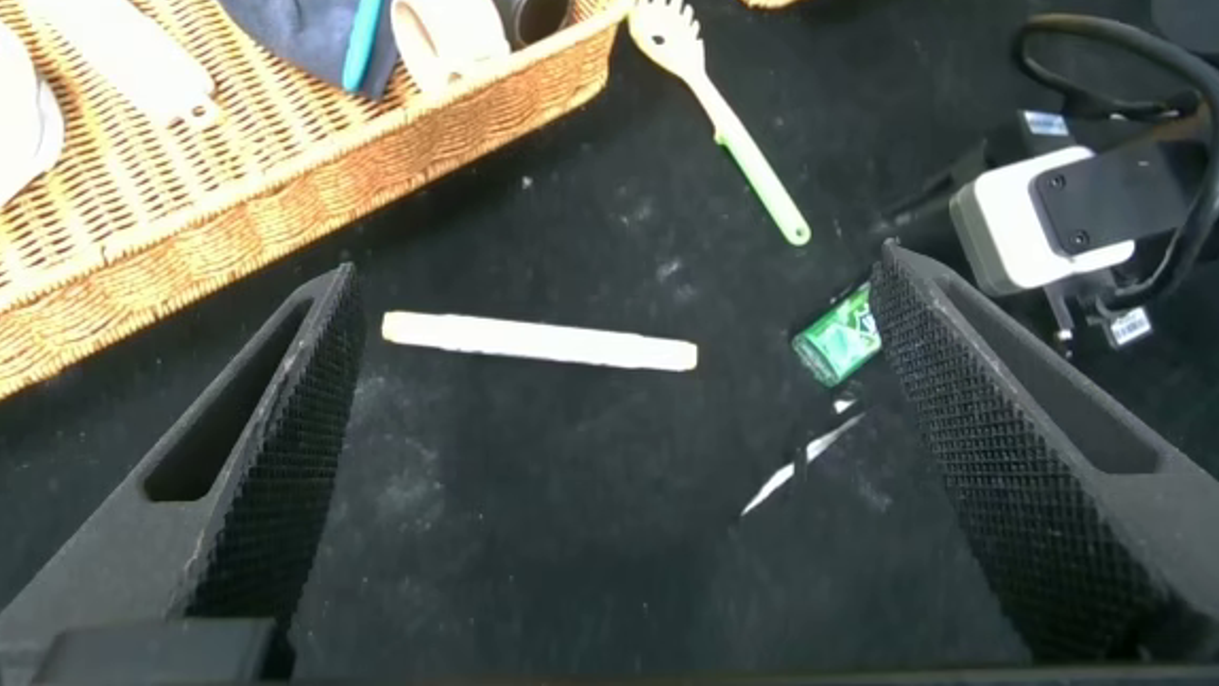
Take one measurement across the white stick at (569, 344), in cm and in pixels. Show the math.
Physical size: about 15.3 cm
Edges: (382, 325), (695, 357)
Size in pixels = sqrt((695 - 382)^2 + (357 - 325)^2) = 315 px
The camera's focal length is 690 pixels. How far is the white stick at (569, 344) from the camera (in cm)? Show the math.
Distance = focal length * physical size / size in pixels = 690 * 15.3 / 315 = 33.5 cm
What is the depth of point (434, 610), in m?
0.294
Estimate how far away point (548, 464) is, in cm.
32.3
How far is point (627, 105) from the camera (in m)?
0.400
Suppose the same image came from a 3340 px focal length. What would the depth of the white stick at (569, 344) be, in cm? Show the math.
Distance = focal length * physical size / size in pixels = 3340 * 15.3 / 315 = 162.2 cm
